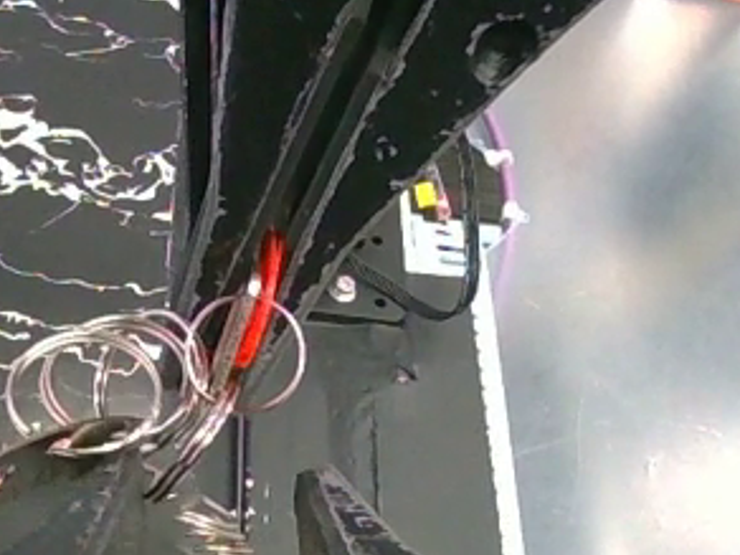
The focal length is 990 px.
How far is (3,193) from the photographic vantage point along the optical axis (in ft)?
1.622

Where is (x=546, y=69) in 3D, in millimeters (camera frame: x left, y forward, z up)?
(-111, 670, 133)

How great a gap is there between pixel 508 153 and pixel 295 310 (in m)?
0.463

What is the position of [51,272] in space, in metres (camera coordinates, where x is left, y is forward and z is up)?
(0.157, 0.475, 0.003)

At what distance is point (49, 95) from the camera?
1.778 feet

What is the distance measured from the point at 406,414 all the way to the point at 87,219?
0.190 metres

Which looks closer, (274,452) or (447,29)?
(447,29)

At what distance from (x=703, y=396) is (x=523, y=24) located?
45.4 centimetres

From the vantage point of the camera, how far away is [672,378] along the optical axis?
54.3 centimetres

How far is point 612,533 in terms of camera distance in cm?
47.5

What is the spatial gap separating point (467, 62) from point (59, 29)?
1.646 ft

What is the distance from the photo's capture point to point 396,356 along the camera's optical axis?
1.635 feet

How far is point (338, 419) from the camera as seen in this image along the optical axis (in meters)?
0.469

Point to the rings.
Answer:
[105,391]

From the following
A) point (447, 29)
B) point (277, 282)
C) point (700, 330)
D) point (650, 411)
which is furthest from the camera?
point (700, 330)

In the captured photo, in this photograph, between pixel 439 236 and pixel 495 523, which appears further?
pixel 439 236

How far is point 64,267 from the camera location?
478mm

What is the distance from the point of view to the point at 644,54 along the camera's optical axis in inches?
27.91
